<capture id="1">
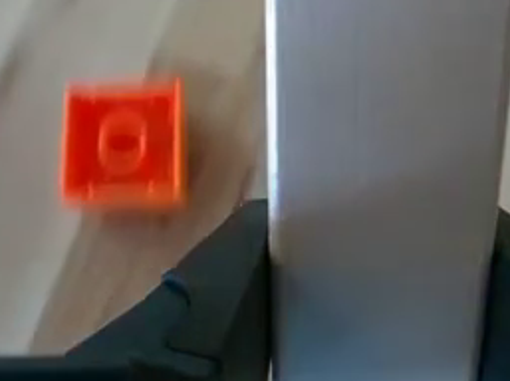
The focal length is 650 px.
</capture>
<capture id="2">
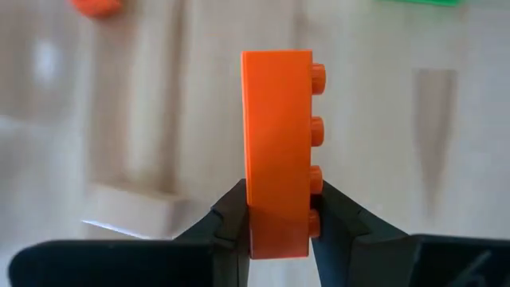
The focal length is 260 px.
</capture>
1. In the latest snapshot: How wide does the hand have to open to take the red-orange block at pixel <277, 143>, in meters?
0.021 m.
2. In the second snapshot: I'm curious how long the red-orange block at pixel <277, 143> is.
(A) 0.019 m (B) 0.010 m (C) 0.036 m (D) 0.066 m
D
